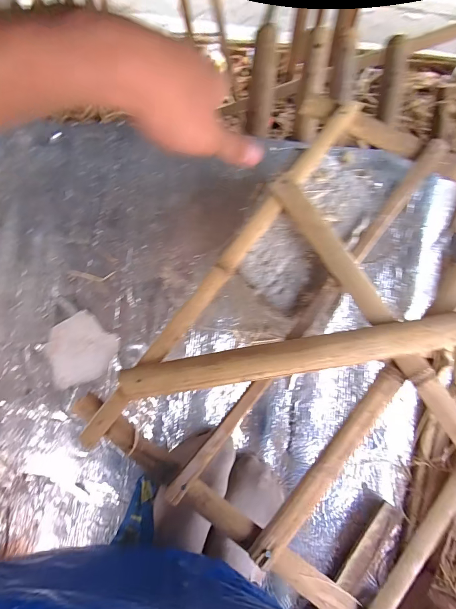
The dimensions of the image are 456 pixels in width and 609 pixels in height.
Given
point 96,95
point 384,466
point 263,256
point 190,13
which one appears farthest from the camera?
point 190,13

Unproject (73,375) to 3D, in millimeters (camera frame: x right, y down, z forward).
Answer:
(-225, 103, 448)

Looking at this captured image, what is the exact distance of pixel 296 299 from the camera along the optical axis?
0.37 meters

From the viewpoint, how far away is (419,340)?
331mm

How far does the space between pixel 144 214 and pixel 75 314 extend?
0.18 metres

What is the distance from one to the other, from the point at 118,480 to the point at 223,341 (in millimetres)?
244

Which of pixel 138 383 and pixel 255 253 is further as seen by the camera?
pixel 255 253

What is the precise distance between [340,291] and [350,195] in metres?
0.12

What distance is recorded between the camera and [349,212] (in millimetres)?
377

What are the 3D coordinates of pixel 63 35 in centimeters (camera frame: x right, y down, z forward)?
(-6.9, -11.3, 12.9)

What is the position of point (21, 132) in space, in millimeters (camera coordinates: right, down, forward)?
(-328, -273, 489)

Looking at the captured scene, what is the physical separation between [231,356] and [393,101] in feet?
1.63

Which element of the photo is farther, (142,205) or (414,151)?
(142,205)

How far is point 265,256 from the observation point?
1.231 ft

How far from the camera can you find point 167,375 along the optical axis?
0.34 metres

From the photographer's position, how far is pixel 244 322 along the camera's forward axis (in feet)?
1.52

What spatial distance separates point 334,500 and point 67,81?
1.712 feet

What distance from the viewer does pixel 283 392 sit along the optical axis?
1.479 feet

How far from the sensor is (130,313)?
45.2 centimetres

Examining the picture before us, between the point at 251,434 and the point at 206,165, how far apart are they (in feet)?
1.33

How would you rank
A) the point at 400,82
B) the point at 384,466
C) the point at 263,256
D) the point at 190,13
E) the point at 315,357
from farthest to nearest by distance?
1. the point at 190,13
2. the point at 400,82
3. the point at 384,466
4. the point at 263,256
5. the point at 315,357

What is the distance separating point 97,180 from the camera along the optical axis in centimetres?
47.6

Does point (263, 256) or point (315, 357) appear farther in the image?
point (263, 256)
